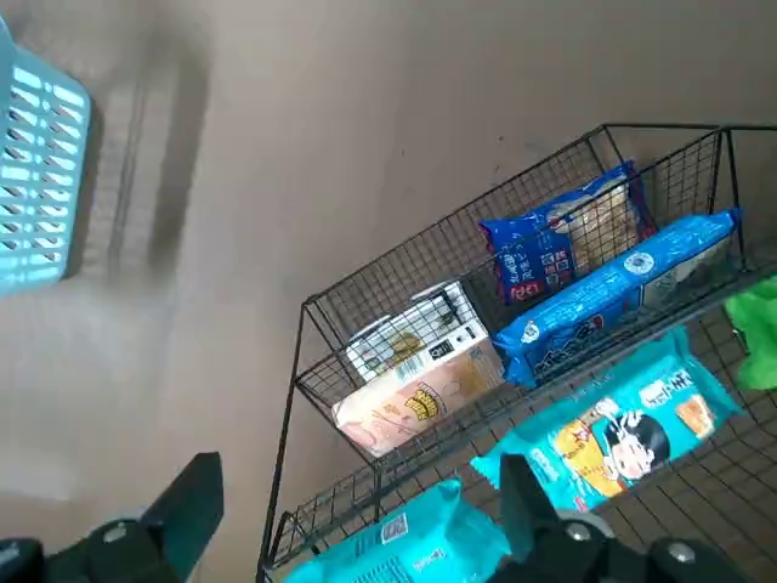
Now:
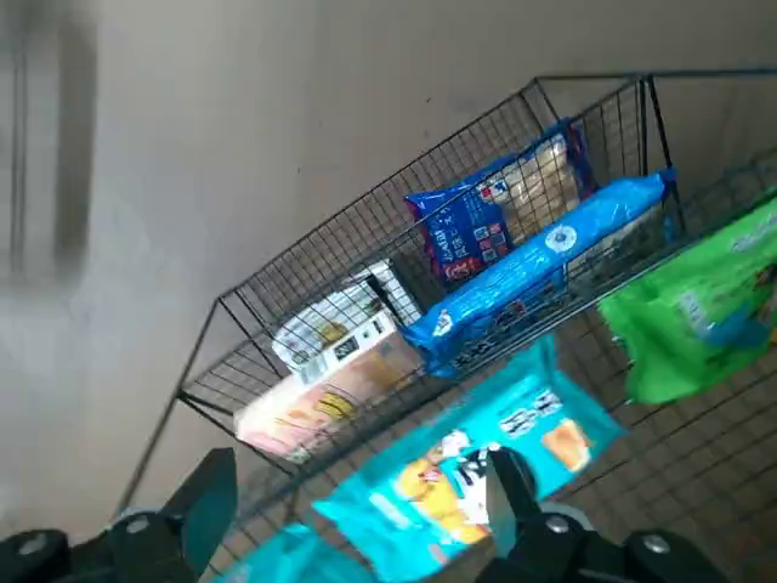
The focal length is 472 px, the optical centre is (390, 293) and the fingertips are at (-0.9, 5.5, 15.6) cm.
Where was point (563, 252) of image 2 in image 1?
[642, 274]
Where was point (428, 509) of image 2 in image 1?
[576, 465]
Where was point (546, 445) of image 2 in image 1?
[679, 414]
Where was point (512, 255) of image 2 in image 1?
[591, 276]
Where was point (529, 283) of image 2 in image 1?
[611, 300]
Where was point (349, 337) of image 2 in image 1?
[442, 340]
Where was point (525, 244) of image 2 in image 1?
[602, 267]
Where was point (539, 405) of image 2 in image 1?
[674, 381]
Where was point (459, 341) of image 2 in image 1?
[543, 350]
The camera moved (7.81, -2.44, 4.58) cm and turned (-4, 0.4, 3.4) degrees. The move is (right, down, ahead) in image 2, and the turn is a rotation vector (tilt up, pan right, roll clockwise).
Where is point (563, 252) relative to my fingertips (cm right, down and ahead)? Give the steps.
Same point in image 1: (642, 274)
Lens distortion: small
Without the rotation = (642, 274) rotated by (4, -0.4, -3.4) degrees = (637, 226)
Shift in x = 637 − 563 = 74 px
Pixels from centre = 637 − 390 = 247 px
Depth = (focal length × move right − pixels from centre × move ahead) / shift = (472 × 7.81 − 247 × 4.58) / 74 = (3686.32 − 1131.26) / 74 = 2555.06 / 74 = 34.5 cm
Right of the camera ≈ 12.8 cm
Down from the camera ≈ -3.1 cm
Offset = (right, down, depth) − fingertips = (12.8, -3.1, 34.5) − (-0.9, 5.5, 15.6) = (13.7, -8.6, 18.9) cm
If I closed now, would that point be between the fingertips? no
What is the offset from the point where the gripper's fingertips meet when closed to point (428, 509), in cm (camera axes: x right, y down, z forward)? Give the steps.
Same point in image 1: (576, 465)
Lens distortion: small
Without the rotation = (576, 465) rotated by (4, -0.4, -3.4) degrees = (577, 417)
Shift in x = 577 − 428 = 149 px
Pixels from centre = 577 − 390 = 187 px
Depth = (focal length × move right − pixels from centre × move ahead) / shift = (472 × 7.81 − 187 × 4.58) / 149 = (3686.32 − 856.46) / 149 = 2829.86 / 149 = 19.0 cm
Right of the camera = (x − centre x) × depth / focal length = (428 − 390) × 19.0 / 472 = 1.5 cm
Down from the camera = (y − centre y) × depth / focal length = (509 − 293) × 19.0 / 472 = 8.7 cm
Offset = (right, down, depth) − fingertips = (1.5, 8.7, 19.0) − (-0.9, 5.5, 15.6) = (2.4, 3.2, 3.4) cm
If I closed now, would that point be between the fingertips? no
